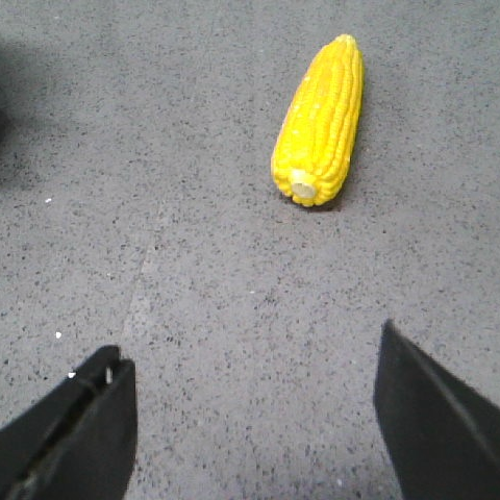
What left-right and up-down translation of the end effector aligns it with the corn at (319, 130), leaving depth alone (m)? No need to be exact. Leave out the unit. Positive means right and up.
+0.05, +0.02

if the hand moves 0.1 m straight ahead, does it still fall short of the corn at (319, 130)
yes

